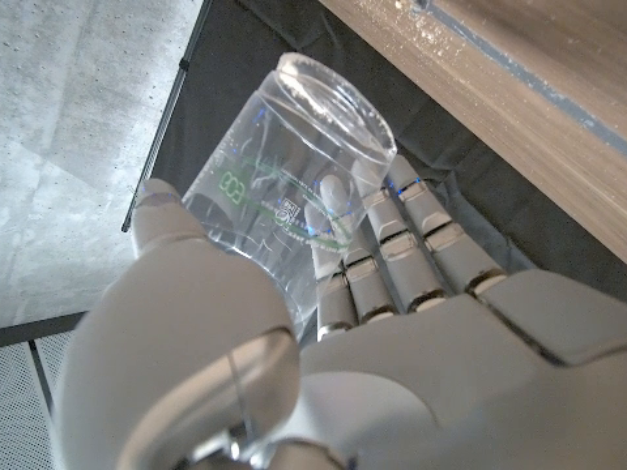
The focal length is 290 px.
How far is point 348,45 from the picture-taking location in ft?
1.849

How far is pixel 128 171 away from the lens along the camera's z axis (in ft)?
3.634

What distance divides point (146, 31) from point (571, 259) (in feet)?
3.549

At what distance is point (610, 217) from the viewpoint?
250 mm

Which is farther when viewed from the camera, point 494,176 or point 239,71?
point 239,71

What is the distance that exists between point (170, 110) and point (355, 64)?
670 mm

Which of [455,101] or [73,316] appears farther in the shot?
[73,316]

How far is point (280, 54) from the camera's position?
2.203ft

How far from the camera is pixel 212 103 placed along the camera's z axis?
32.49 inches

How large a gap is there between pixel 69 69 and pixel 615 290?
1199 mm

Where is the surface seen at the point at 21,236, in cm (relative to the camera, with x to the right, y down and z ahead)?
(-97.4, 0.7, 103.1)

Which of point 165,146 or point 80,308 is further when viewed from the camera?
point 80,308

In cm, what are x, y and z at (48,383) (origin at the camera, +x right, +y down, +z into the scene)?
(-104.7, 54.3, 120.4)

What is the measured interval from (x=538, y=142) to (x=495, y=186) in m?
0.176

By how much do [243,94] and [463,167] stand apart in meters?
0.558

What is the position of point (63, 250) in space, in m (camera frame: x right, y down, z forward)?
(-0.955, 0.054, 1.170)

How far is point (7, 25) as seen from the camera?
2.251ft

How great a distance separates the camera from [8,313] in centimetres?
120.6

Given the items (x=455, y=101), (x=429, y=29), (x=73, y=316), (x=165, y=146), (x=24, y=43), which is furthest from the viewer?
(x=73, y=316)

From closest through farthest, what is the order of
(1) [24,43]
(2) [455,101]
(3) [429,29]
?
(3) [429,29], (2) [455,101], (1) [24,43]

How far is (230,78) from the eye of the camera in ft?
2.550

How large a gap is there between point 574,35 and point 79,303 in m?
1.807

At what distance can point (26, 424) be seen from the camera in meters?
1.075
